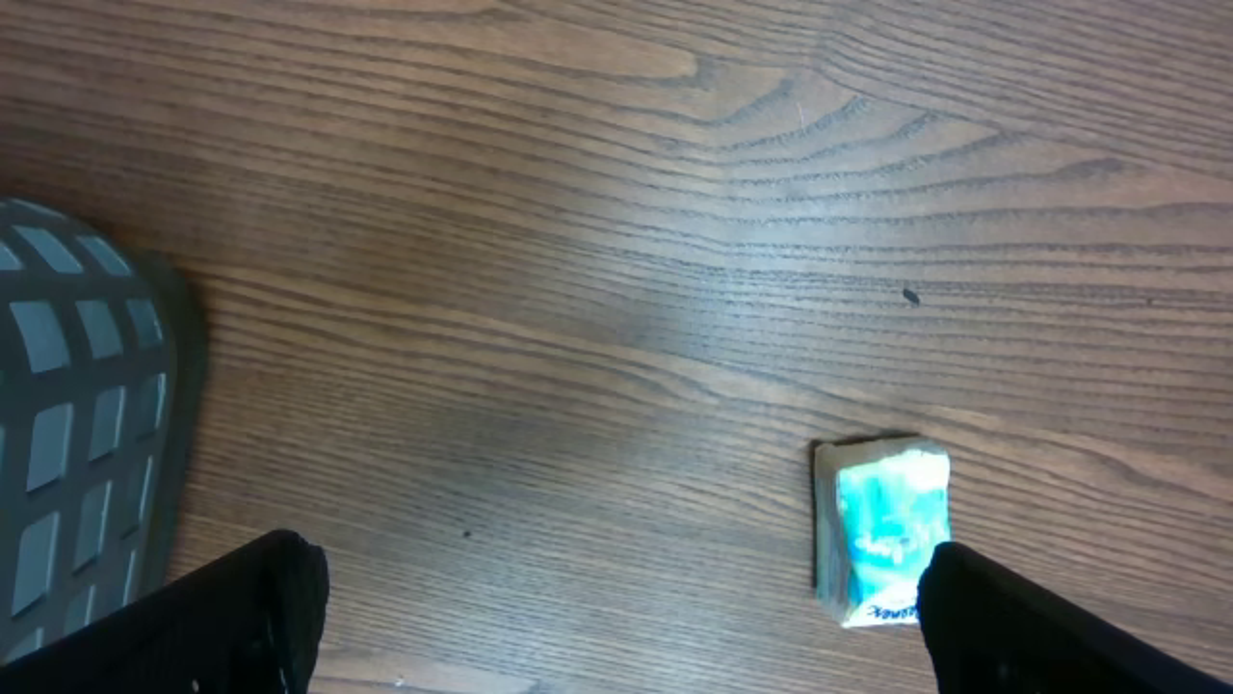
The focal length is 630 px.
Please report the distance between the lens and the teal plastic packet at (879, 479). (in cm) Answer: approximately 24.9 cm
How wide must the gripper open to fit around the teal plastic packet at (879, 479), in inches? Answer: approximately 2.0 in
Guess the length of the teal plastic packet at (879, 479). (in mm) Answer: approximately 75 mm
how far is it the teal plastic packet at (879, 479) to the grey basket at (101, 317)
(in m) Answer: approximately 0.273 m
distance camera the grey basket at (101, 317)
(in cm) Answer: approximately 18.4 cm
